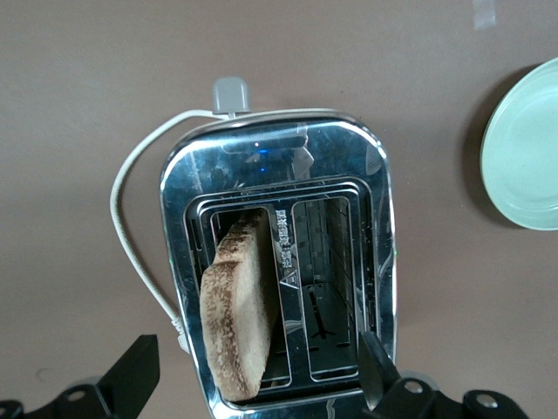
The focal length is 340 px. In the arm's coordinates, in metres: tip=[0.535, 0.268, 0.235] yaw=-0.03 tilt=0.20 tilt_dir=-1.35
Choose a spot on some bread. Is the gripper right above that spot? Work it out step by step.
Bread: pixel (239, 298)
Spot straight below the gripper: (261, 280)
Error right in the picture ≈ -0.012 m
Error up in the picture ≈ 0.005 m, after correcting for the viewing angle (in raw pixels, the point is below the landing spot)
Picture right, in the arm's axes = (cos(yaw), sin(yaw)) = (cos(-0.03), sin(-0.03)) = (1.000, -0.030)
Picture up, in the arm's axes = (-sin(yaw), cos(yaw)) = (0.030, 1.000)
Move = error right × picture right + error up × picture up = -0.012 × (1.000, -0.030) + 0.005 × (0.030, 1.000) = (-0.012, 0.005) m
Goal = tip + move = (0.535, 0.268) + (-0.012, 0.005) = (0.523, 0.273) m
Distance to move = √((-0.012)² + 0.005²) = 0.013 m
Lined up (within 0.02 m)? 0.013 < 0.02, so yes
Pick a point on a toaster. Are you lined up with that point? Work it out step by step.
Toaster: pixel (310, 166)
Spot straight below the gripper: (261, 280)
Error right in the picture ≈ 0.032 m
Error up in the picture ≈ 0.075 m
Picture right, in the arm's axes = (cos(yaw), sin(yaw)) = (cos(-0.03), sin(-0.03)) = (1.000, -0.030)
Picture up, in the arm's axes = (-sin(yaw), cos(yaw)) = (0.030, 1.000)
Move = error right × picture right + error up × picture up = 0.032 × (1.000, -0.030) + 0.075 × (0.030, 1.000) = (0.034, 0.074) m
Goal = tip + move = (0.535, 0.268) + (0.034, 0.074) = (0.569, 0.342) m
Distance to move = √(0.034² + 0.074²) = 0.081 m
Lined up (within 0.02 m)? 0.081 ≥ 0.02, so no
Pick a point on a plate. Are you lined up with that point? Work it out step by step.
Plate: pixel (520, 143)
Spot straight below the gripper: (261, 280)
Error right in the picture ≈ 0.302 m
Error up in the picture ≈ 0.070 m
Picture right, in the arm's axes = (cos(yaw), sin(yaw)) = (cos(-0.03), sin(-0.03)) = (1.000, -0.030)
Picture up, in the arm's axes = (-sin(yaw), cos(yaw)) = (0.030, 1.000)
Move = error right × picture right + error up × picture up = 0.302 × (1.000, -0.030) + 0.070 × (0.030, 1.000) = (0.304, 0.061) m
Goal = tip + move = (0.535, 0.268) + (0.304, 0.061) = (0.839, 0.329) m
Distance to move = √(0.304² + 0.061²) = 0.310 m
Lined up (within 0.02 m)? 0.310 ≥ 0.02, so no
